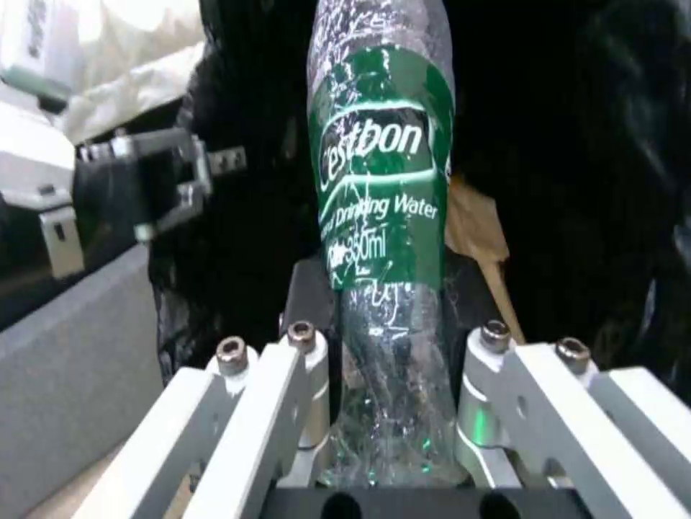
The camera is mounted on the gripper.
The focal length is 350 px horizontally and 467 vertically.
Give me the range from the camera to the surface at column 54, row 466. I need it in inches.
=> 18.5
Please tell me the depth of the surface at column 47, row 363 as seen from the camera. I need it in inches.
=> 17.1
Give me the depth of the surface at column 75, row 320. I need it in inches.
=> 17.5
